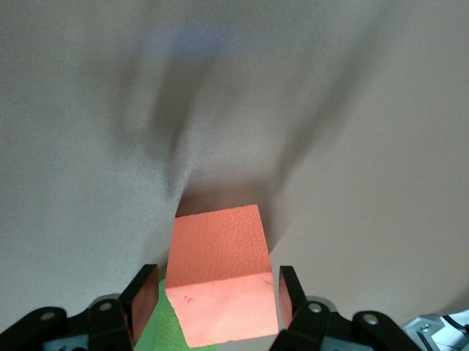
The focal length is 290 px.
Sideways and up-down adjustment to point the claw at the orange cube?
0.003 m to the right, 0.011 m up
